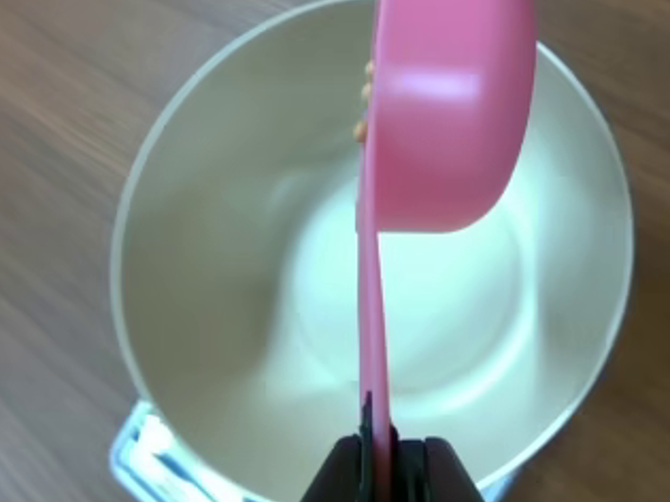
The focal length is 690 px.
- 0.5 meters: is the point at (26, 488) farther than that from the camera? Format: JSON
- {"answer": false}
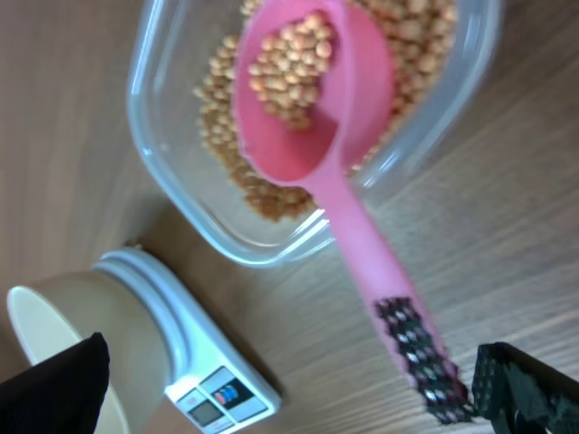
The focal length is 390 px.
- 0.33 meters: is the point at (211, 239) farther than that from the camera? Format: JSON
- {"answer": false}
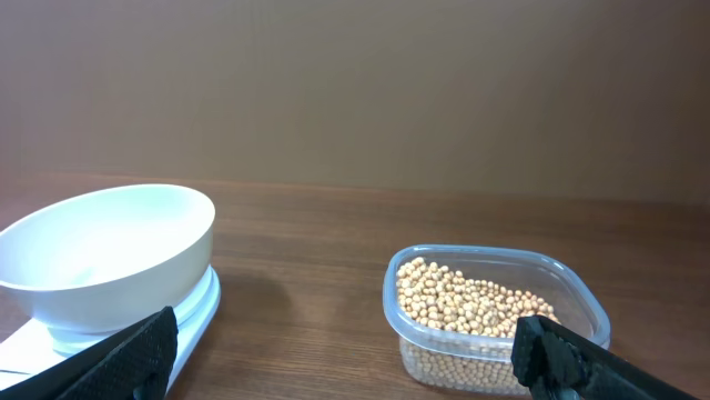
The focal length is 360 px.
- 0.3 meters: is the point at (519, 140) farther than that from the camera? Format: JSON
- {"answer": true}
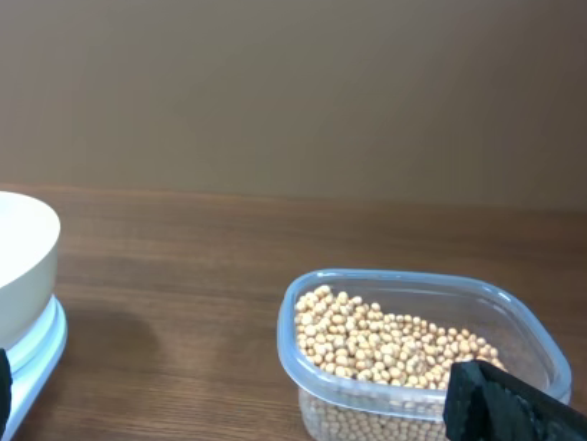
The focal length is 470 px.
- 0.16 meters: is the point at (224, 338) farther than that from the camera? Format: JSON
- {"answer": true}
